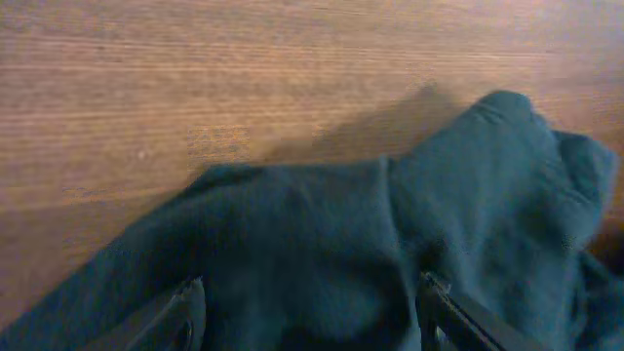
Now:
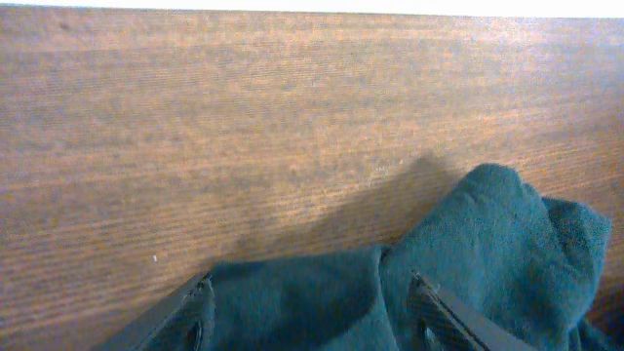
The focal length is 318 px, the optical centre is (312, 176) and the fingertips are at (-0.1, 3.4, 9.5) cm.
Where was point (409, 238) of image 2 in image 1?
[417, 148]
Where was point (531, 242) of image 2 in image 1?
[540, 170]
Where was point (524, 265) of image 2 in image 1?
[531, 192]
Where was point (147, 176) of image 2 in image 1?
[134, 72]
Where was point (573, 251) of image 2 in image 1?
[581, 181]
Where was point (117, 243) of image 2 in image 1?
[99, 136]
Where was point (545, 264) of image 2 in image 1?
[553, 191]
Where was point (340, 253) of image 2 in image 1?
[344, 162]
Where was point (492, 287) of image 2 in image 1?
[500, 207]
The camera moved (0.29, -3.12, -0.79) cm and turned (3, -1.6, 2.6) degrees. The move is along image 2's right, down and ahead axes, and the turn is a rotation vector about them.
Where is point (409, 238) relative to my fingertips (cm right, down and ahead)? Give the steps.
Match in image 1: (417, 148)
Lens distortion: small
With the camera's turn undone = (417, 148) rotated by (-3, 1.6, -2.6) degrees = (426, 160)
Parallax in y = 160 - 238 = -78 px
Pixels from centre = 160 - 176 = -16 px
Depth = (focal length · move down - pixels from centre · move ahead) / parallax = (318 · (-3.12) - (-16) · (-0.79)) / (-78) = (-992.16 - 12.64) / (-78) = -1004.8 / (-78) = 12.9 cm
Right of the camera = (x - centre x) · depth / focal length = (409 - 312) · 12.9 / 318 = 3.9 cm
Down from the camera = (y - centre y) · depth / focal length = (238 - 176) · 12.9 / 318 = 2.5 cm
From the fingertips = (right, down, depth) - fingertips = (3.9, 2.5, 12.9) - (-0.1, 3.4, 9.5) = (4.0, -0.9, 3.4) cm
Between the fingers? no
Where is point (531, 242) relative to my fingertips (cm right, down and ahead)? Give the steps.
Match in image 1: (540, 170)
Lens distortion: small
With the camera's turn undone = (540, 170) rotated by (-3, 1.6, -2.6) degrees = (553, 176)
Parallax in y = 176 - 242 = -66 px
Pixels from centre = 176 - 176 = 0 px
Depth = (focal length · move down - pixels from centre · move ahead) / parallax = (318 · (-3.12) - 0 · (-0.79)) / (-66) = (-992.16 - 0) / (-66) = -992.16 / (-66) = 15.0 cm
Right of the camera ≈ 10.5 cm
Down from the camera ≈ 3.2 cm
From the fingertips = (right, down, depth) - fingertips = (10.5, 3.2, 15.0) - (-0.1, 3.4, 9.5) = (10.6, -0.2, 5.5) cm
Between the fingers? no
